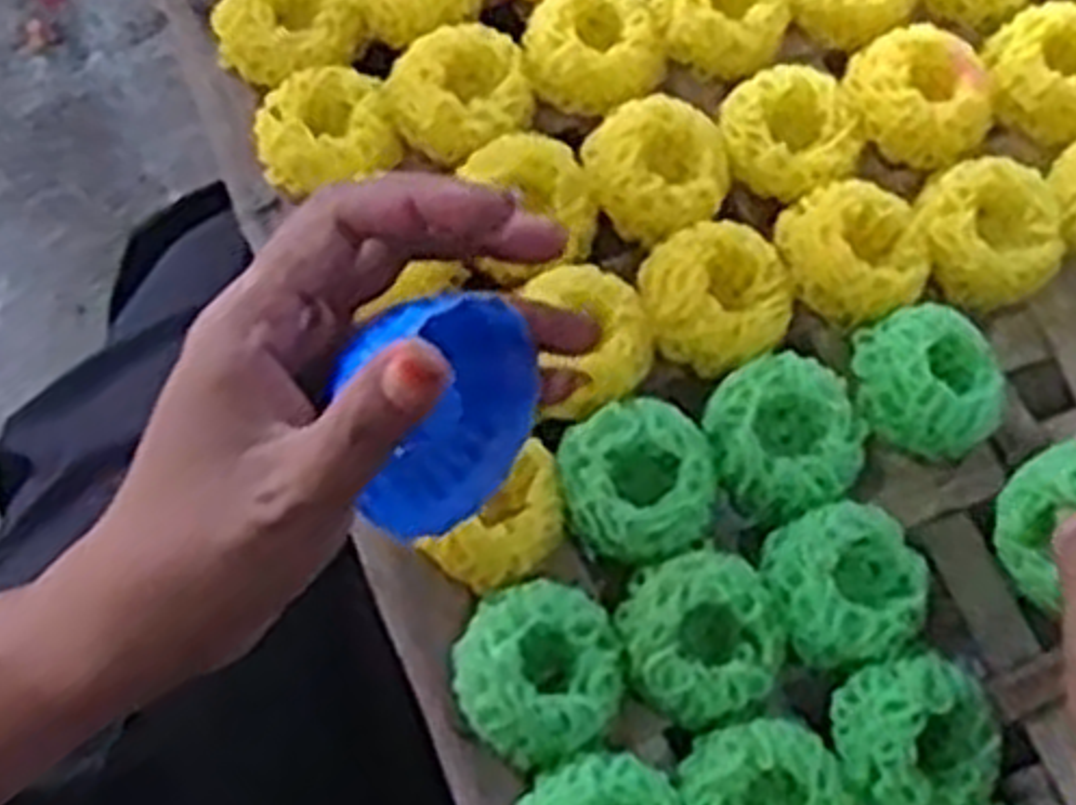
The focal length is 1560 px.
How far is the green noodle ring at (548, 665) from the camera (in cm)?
48.1
